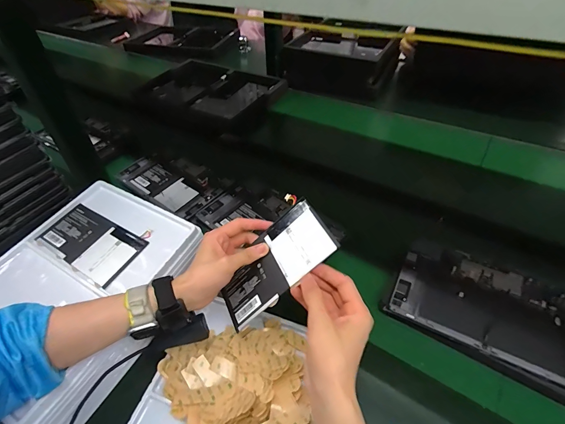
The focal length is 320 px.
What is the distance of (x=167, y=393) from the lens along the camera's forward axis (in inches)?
16.42

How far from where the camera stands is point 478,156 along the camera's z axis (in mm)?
895

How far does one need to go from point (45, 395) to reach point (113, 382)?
110 millimetres

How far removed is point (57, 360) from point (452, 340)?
1.671 feet

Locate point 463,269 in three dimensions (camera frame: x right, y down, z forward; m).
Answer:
(0.289, 0.093, 0.550)

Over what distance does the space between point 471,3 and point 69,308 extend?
1.522ft

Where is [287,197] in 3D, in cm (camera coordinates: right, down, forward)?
(0.5, -2.1, 44.7)

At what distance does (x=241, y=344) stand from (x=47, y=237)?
36.2 cm

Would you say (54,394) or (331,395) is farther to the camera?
(54,394)

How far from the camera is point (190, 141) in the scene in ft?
2.696

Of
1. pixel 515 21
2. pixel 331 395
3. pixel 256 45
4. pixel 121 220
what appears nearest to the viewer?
pixel 515 21

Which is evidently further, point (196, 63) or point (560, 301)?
point (196, 63)

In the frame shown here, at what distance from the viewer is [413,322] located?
496mm

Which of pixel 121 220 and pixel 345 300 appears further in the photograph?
pixel 121 220

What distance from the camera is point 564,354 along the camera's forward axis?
0.460 metres

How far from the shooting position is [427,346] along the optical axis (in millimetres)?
491

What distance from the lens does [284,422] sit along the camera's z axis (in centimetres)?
40.0

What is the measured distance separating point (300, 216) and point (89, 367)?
0.328 metres

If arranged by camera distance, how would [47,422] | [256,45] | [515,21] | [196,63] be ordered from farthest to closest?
[256,45] > [196,63] > [47,422] > [515,21]

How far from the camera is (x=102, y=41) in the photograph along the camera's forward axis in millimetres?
1572

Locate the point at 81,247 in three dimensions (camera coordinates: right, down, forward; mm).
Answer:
(-320, 57, 487)

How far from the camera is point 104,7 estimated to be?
1668 millimetres

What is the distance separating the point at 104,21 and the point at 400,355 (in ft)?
6.874
